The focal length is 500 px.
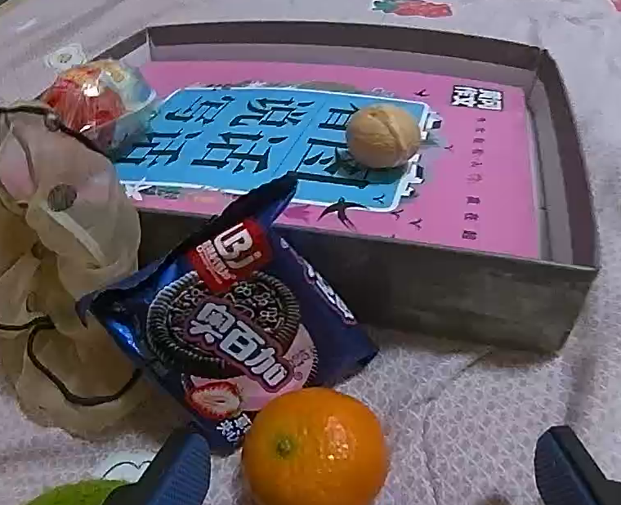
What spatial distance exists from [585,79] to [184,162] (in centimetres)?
28.6

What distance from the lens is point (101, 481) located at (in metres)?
0.12

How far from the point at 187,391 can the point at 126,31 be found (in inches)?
15.96

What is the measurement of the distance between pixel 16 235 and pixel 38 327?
0.03 meters

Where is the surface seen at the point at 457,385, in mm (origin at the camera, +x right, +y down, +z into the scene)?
(46, 42, 150)

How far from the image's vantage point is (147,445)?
0.484ft

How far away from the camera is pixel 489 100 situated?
283 millimetres

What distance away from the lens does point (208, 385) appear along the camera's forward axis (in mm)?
135

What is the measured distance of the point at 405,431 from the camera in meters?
0.14

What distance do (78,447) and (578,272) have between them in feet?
0.55

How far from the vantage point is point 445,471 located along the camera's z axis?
13.0cm

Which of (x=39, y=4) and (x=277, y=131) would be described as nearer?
(x=277, y=131)

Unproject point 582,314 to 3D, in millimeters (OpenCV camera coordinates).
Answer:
(96, 21, 159)

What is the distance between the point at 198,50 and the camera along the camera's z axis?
360mm

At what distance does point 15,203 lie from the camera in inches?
5.74

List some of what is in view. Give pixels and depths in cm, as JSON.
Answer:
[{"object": "orange", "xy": [315, 456], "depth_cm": 11.5}]

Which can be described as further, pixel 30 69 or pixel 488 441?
pixel 30 69
